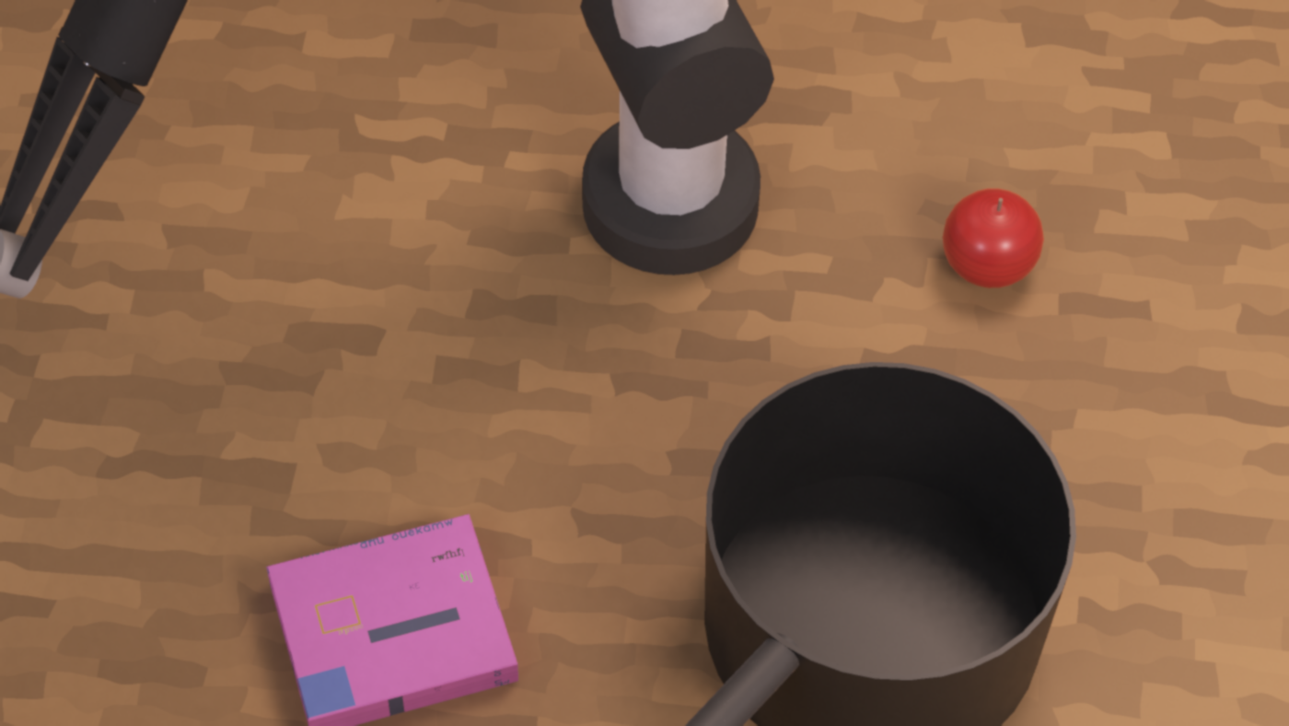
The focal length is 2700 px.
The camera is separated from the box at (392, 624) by 5 feet.
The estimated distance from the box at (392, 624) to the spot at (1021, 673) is 1 foot.
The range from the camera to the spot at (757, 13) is 6 feet.
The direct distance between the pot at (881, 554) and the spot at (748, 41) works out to 1 foot.
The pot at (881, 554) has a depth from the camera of 5 feet.
